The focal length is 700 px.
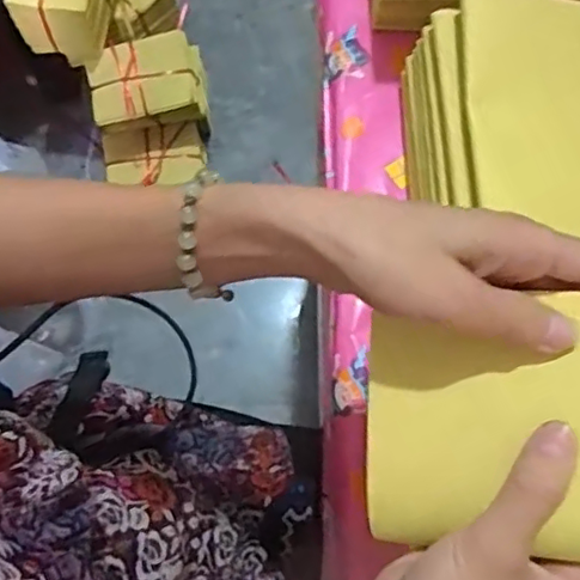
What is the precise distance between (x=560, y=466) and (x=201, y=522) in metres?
0.335

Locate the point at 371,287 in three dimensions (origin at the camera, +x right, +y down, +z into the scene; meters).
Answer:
(0.032, -0.001, 0.270)

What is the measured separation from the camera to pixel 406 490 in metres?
0.303

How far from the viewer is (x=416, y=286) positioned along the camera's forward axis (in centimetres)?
26.3

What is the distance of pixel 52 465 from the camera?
0.411 meters

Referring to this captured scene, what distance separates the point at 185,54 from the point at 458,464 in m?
0.944

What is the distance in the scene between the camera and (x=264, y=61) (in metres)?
1.351

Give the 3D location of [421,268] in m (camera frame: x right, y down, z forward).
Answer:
(0.050, -0.008, 0.264)

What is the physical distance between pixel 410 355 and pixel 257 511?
1.161 ft

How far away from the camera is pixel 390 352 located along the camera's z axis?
1.003 feet

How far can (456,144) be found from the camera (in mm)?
434

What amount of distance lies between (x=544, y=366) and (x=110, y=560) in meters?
0.316

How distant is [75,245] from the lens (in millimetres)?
322

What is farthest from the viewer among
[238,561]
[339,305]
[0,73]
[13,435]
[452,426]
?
[0,73]

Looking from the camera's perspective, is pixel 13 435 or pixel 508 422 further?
pixel 13 435

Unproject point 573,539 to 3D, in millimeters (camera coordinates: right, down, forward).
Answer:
(113, 100, 275)

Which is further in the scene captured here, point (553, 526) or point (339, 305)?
point (339, 305)

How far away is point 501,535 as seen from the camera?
270mm

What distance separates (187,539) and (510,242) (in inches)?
14.05

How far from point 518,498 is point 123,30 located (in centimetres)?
111.6

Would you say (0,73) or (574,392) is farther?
(0,73)

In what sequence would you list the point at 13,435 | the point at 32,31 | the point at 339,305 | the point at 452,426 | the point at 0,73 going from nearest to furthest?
the point at 452,426 < the point at 13,435 < the point at 339,305 < the point at 32,31 < the point at 0,73

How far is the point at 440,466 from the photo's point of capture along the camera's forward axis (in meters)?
0.300
